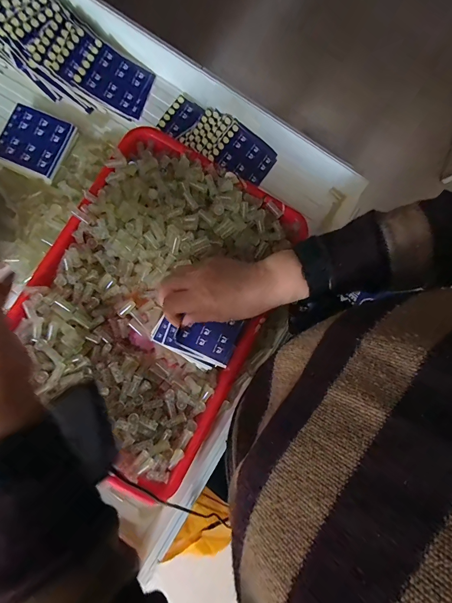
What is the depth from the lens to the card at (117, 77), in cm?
44.7
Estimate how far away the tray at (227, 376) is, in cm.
38.5
